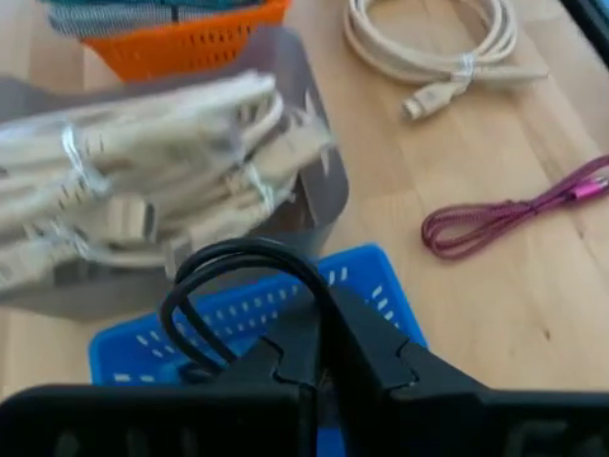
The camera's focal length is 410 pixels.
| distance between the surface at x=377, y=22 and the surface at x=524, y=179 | 18.5 cm |
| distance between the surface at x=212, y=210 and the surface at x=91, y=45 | 18.5 cm |
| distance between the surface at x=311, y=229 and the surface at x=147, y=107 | 9.1 cm |
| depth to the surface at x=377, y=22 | 36.5 cm |
